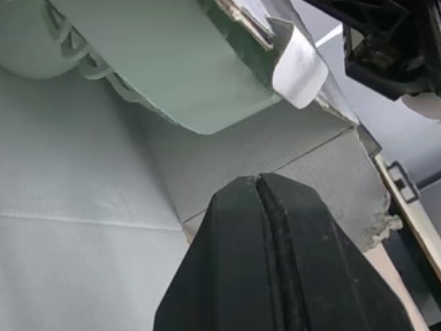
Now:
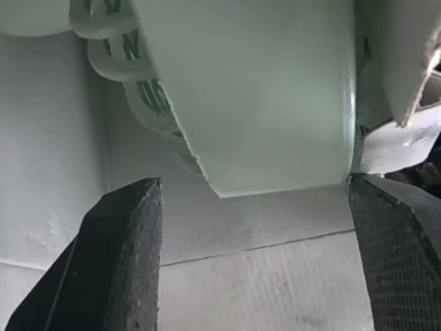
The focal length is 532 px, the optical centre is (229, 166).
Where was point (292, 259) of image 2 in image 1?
[301, 153]
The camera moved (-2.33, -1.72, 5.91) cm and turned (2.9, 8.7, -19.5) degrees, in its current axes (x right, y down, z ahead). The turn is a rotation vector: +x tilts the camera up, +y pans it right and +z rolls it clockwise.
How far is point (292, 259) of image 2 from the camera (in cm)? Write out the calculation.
Match in image 1: (301, 153)
Lens distortion: small
Without the rotation = (301, 153) rotated by (-2.9, -8.7, 19.5) degrees = (217, 190)
Parallax in x = 217 - 292 = -75 px
Pixels from centre = 217 - 229 = -12 px
Depth = (focal length * move right - pixels from centre * move ahead) / parallax = (532 * (-2.33) - (-12) * 5.91) / (-75) = (-1239.56 - (-70.92)) / (-75) = -1168.64 / (-75) = 15.6 cm
